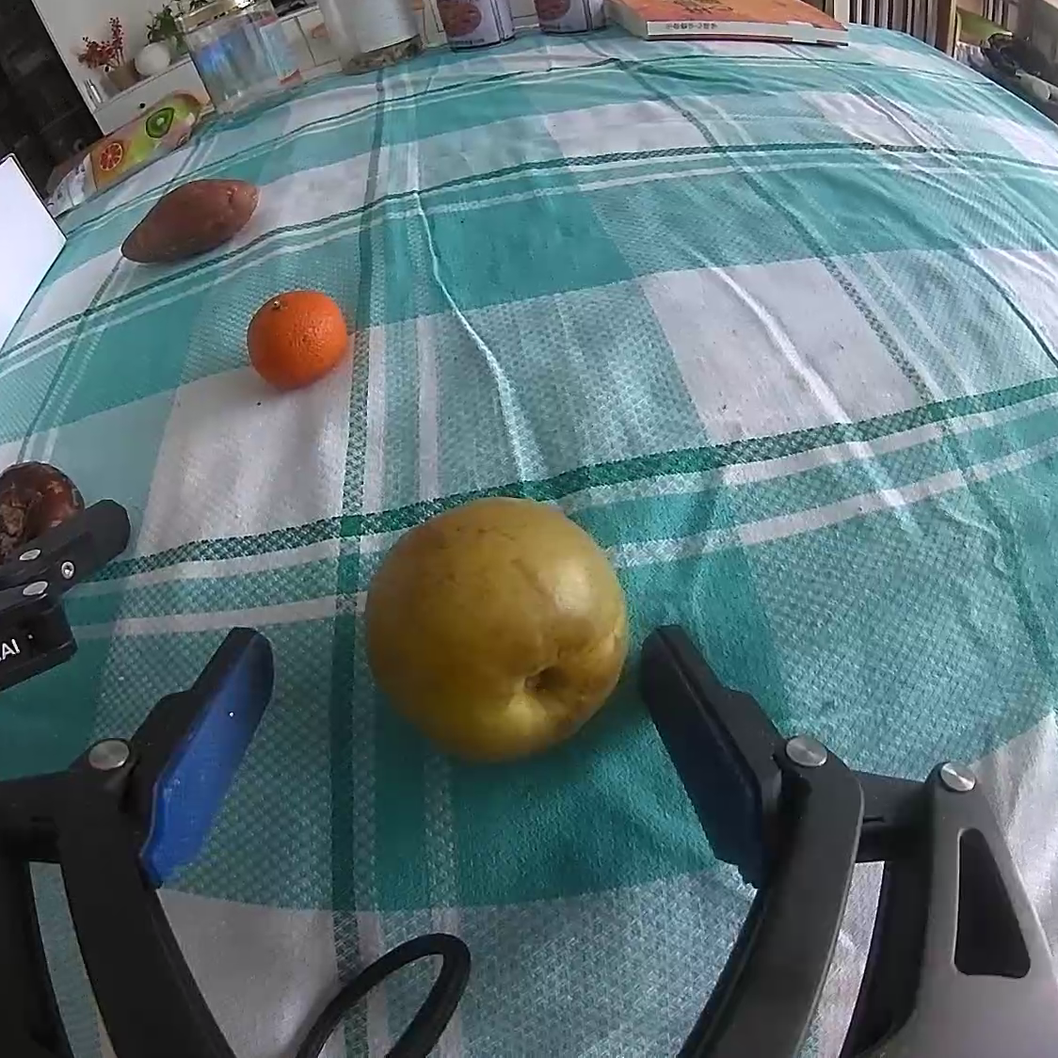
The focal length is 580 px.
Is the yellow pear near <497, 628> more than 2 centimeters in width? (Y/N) Y
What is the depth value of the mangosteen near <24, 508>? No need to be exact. 16 centimeters
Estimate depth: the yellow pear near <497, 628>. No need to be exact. 8 centimeters
